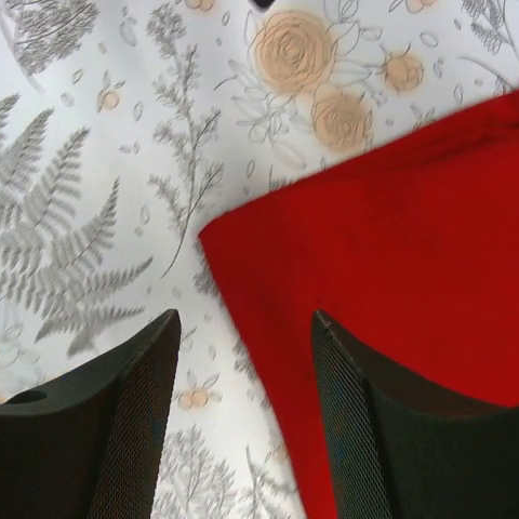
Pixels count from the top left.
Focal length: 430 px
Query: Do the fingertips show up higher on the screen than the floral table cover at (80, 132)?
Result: no
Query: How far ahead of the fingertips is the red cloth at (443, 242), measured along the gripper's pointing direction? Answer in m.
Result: around 0.071 metres
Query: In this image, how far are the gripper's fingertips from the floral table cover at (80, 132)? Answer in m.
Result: around 0.133 metres
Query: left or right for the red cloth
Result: right
